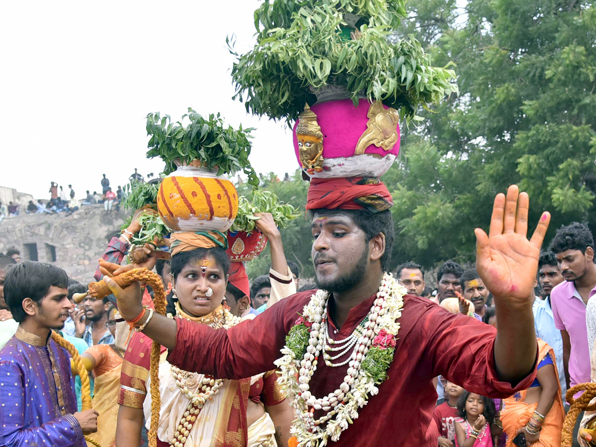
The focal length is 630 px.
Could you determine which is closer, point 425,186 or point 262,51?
point 262,51

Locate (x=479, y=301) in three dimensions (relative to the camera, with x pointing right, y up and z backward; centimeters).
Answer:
(206, -88, -720)

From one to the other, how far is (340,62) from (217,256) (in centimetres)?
155

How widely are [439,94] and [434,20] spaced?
746 inches

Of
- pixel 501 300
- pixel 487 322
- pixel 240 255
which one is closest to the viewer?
pixel 501 300

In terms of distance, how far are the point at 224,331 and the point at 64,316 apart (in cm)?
150

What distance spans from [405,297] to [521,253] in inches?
36.2

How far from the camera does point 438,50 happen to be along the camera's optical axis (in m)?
16.5

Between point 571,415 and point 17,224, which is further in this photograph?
point 17,224

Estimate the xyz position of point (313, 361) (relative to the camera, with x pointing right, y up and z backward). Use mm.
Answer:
(72, -655, -3004)

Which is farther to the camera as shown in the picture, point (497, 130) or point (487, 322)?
point (497, 130)

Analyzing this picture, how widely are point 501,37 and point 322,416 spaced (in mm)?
14047

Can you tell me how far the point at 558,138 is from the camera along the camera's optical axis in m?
13.2

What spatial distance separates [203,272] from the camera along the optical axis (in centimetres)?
393

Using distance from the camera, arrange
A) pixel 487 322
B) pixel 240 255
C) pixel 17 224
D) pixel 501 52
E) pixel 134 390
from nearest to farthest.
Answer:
pixel 134 390
pixel 240 255
pixel 487 322
pixel 501 52
pixel 17 224

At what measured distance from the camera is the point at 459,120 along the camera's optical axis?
15773mm

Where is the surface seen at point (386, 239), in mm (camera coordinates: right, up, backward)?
(445, -81, -3172)

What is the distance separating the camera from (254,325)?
3.31 m

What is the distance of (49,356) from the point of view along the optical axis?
4.12 metres

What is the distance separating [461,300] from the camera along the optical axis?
182 inches

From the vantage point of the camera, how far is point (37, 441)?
12.2 ft

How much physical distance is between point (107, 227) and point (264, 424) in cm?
2974

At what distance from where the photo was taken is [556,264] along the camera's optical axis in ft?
23.2
